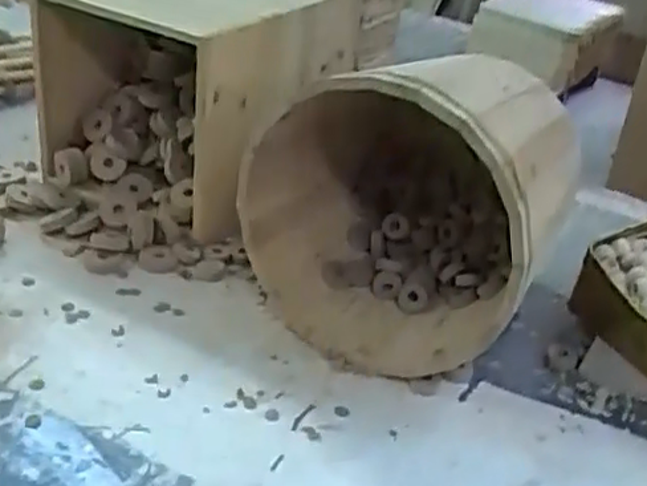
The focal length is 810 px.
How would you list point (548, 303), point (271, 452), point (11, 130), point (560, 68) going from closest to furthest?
point (271, 452)
point (548, 303)
point (11, 130)
point (560, 68)

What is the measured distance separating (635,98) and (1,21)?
149.7cm

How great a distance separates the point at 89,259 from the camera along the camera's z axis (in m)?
0.738

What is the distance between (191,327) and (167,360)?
0.048m

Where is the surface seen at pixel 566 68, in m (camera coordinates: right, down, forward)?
(0.746, -0.535, 2.445)

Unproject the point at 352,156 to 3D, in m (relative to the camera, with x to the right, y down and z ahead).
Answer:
(0.024, -0.072, 0.665)

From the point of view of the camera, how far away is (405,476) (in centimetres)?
53.8

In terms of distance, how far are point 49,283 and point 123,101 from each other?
233 mm

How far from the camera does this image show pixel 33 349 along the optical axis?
0.629 metres

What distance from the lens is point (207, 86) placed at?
758mm

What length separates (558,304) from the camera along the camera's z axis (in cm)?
74.0

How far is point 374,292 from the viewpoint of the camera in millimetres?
691

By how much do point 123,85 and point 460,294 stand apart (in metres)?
0.406

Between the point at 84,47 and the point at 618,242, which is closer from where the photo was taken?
the point at 618,242

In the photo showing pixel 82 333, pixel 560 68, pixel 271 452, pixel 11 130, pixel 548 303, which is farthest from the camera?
pixel 560 68

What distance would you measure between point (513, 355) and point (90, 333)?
34.6 centimetres

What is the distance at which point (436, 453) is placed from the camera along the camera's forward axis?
558 millimetres

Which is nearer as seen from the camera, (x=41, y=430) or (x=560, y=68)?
(x=41, y=430)

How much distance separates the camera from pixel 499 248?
2.247 ft

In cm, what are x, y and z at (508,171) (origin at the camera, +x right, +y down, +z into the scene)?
(12.1, -4.6, 52.3)

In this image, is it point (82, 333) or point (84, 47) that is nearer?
point (82, 333)

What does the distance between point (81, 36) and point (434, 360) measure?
1.526ft

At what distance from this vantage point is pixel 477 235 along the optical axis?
0.703 meters
